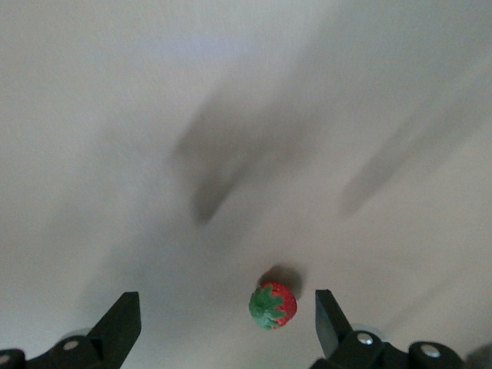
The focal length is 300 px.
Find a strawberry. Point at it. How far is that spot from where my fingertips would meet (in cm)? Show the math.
Where the fingertips would meet: pixel (228, 294), depth ≈ 16.4 cm
Strawberry: pixel (272, 303), depth ≈ 20.4 cm
Ahead = object depth − fingertip depth = 20.4 − 16.4 = 4.0 cm
Right of the fingertips ≈ 2.8 cm
Down from the fingertips ≈ 2.1 cm
Distance = √(ahead² + right² + down²) = √(4.0² + 2.8² + 2.1²) = 5.3 cm
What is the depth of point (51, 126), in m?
0.17
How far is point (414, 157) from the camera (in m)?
0.18
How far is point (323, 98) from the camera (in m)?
0.17
